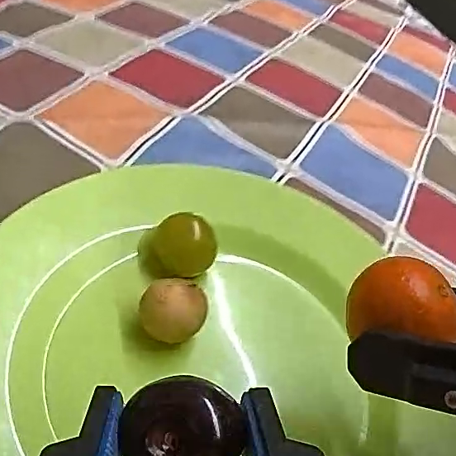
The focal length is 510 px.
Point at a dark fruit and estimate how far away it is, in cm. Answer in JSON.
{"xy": [179, 425], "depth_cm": 10.5}
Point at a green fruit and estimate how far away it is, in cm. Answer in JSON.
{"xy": [184, 246], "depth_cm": 21.7}
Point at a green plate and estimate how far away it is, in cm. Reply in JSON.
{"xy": [37, 313], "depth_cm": 19.9}
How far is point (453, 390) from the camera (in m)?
0.111
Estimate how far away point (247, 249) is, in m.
0.245
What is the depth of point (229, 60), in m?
0.389
